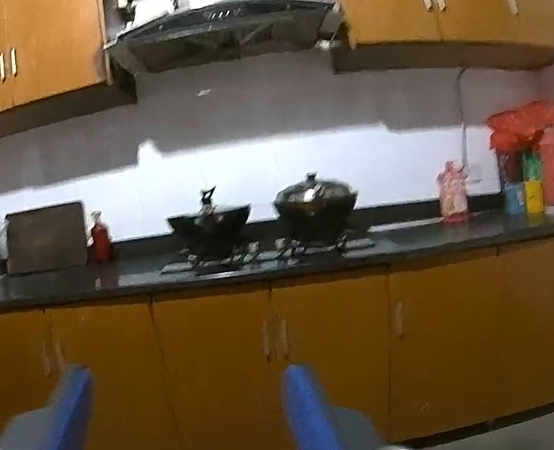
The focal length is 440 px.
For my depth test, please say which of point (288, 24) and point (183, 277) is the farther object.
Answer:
point (288, 24)
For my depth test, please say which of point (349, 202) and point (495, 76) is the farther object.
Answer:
point (495, 76)
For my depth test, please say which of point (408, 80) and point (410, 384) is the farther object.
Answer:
point (408, 80)
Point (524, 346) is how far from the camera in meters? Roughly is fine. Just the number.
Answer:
1.4
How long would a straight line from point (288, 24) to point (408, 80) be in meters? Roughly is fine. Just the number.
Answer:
0.7
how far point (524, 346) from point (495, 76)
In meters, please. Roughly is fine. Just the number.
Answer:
1.3
